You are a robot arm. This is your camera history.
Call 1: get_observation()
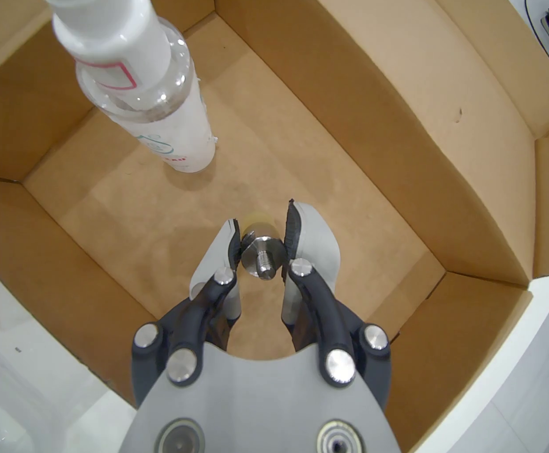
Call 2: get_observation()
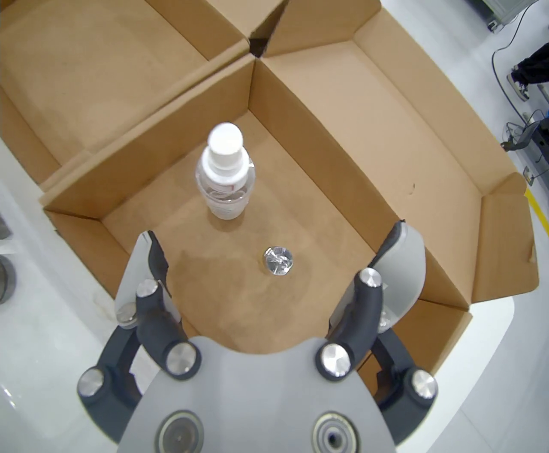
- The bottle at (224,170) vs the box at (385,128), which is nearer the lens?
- It looks like the bottle is nearer.
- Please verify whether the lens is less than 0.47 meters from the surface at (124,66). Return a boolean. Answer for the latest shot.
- true
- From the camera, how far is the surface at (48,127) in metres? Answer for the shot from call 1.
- 0.127 meters.
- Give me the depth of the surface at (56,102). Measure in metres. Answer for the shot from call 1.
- Approximately 0.120 meters.
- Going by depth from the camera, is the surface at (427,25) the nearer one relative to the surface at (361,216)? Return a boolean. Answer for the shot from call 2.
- false
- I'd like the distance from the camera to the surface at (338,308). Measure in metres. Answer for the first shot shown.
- About 0.077 meters from the camera.
